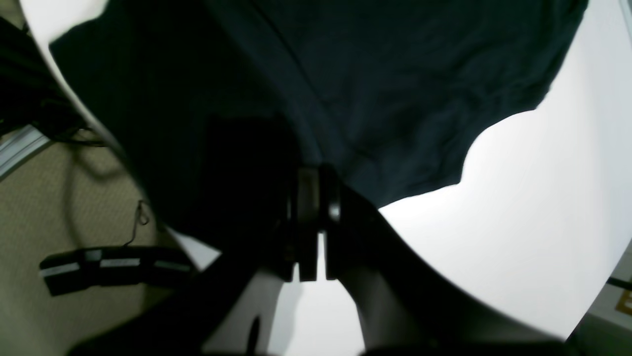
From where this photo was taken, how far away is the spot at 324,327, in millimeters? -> Approx. 229 millimeters.
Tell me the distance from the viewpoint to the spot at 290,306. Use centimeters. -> Approx. 21 centimeters.
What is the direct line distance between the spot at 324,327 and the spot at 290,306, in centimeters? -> Approx. 4 centimeters.
